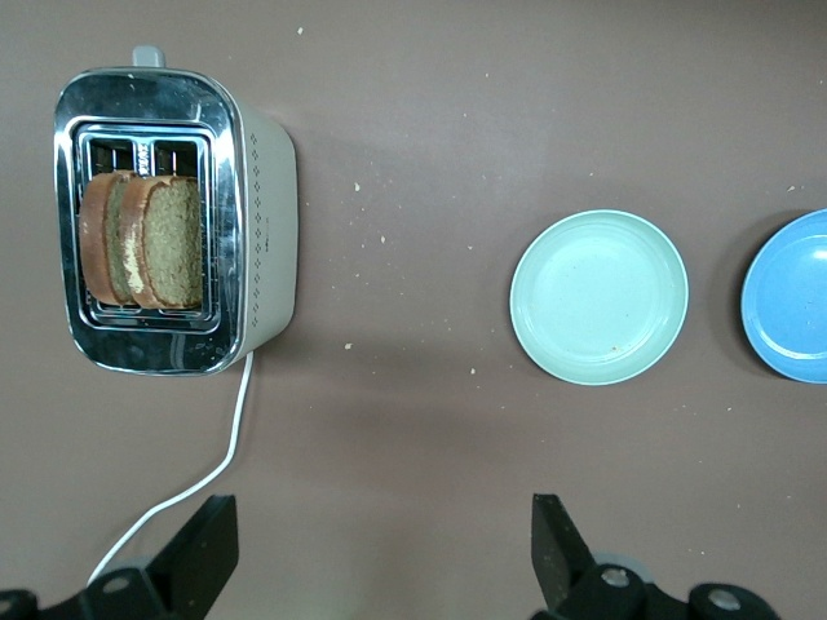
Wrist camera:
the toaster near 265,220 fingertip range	0.346 m.
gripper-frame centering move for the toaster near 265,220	Left 0.127 m / up 0.122 m.
